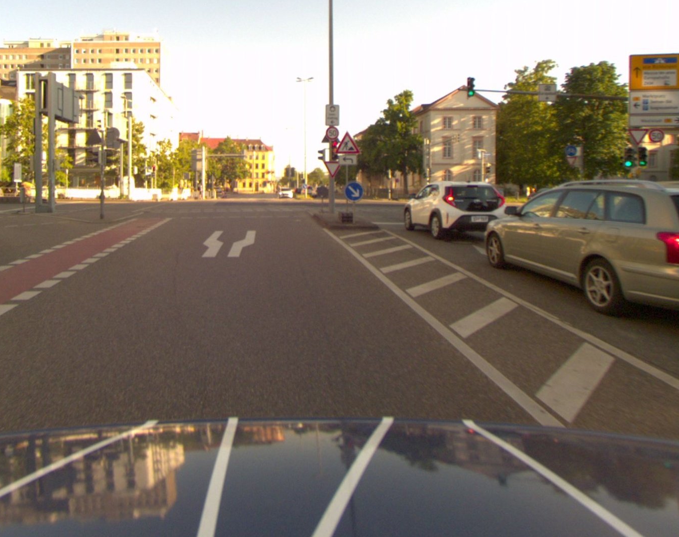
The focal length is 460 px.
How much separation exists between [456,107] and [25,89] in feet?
203

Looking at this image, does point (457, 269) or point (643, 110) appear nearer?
point (457, 269)

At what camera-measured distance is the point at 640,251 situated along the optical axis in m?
5.42

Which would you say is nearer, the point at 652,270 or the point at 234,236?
the point at 652,270

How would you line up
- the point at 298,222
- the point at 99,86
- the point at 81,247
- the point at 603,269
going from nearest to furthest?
the point at 603,269 < the point at 81,247 < the point at 298,222 < the point at 99,86

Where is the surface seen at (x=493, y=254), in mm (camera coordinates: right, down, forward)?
(2489, -304, 8746)

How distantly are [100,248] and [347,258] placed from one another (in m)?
6.14

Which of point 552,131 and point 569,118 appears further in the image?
point 552,131

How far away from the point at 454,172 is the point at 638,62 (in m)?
47.5

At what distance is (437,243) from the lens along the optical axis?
1217 cm

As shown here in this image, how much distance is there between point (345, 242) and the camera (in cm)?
1227

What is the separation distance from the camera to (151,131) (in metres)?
63.3

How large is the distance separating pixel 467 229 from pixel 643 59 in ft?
50.8

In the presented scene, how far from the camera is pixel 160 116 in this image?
229ft

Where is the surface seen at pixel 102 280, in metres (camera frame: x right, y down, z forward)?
(-4.06, 0.27, 7.25)

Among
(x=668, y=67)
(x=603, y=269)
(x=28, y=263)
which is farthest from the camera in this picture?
(x=668, y=67)

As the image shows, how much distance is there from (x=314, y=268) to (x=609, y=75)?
62.7 m

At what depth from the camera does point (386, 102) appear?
66.9m

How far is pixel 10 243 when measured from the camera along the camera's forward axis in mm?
11228

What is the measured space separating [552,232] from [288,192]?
180 feet

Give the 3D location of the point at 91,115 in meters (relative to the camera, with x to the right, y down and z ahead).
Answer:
(-36.78, -22.16, 59.39)

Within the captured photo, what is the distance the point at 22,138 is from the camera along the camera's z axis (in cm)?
4767

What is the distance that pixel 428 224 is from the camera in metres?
12.9
